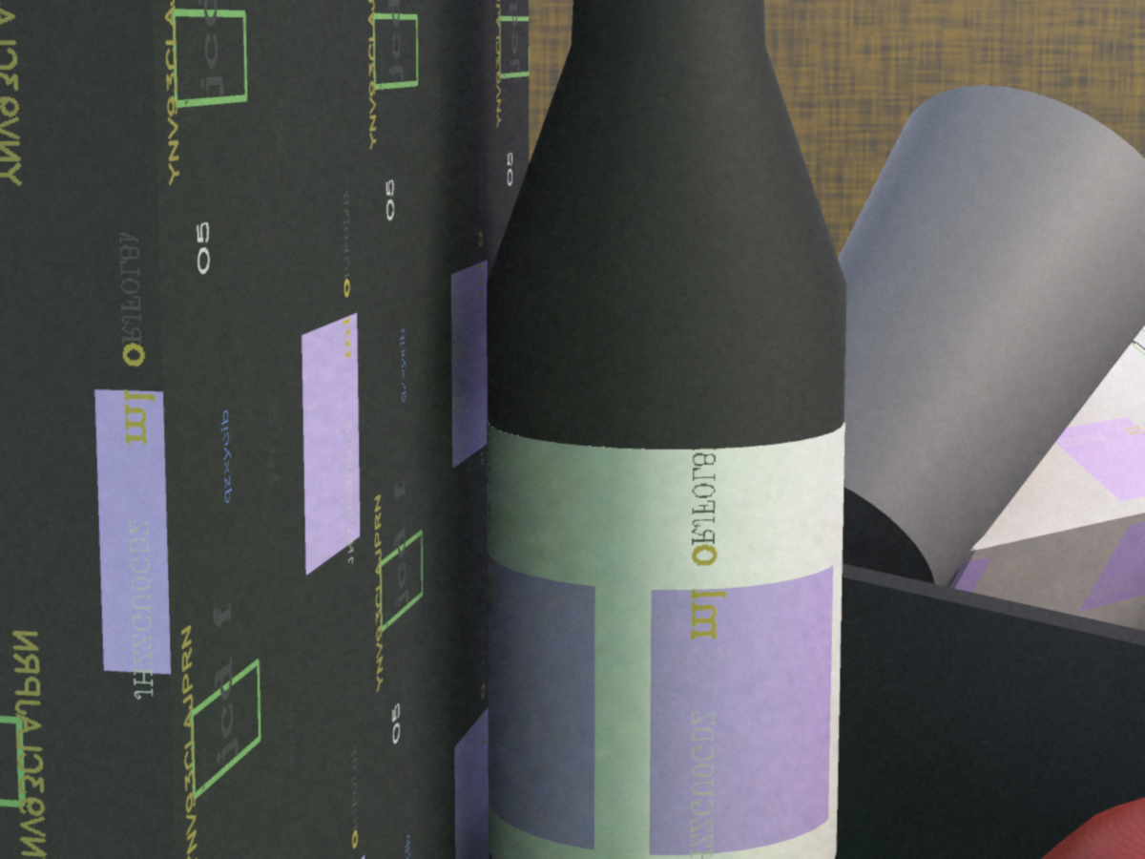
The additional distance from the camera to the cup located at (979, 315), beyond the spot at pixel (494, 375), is 144 mm.
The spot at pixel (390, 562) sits 369 mm from the camera.
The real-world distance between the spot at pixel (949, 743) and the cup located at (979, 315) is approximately 124 mm.
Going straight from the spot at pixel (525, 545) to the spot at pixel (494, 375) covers 29 mm.
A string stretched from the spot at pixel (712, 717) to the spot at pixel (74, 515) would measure 138 mm.
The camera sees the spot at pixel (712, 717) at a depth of 382 mm.
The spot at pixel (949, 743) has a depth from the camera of 449 mm.
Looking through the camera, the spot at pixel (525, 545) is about 388 mm away.
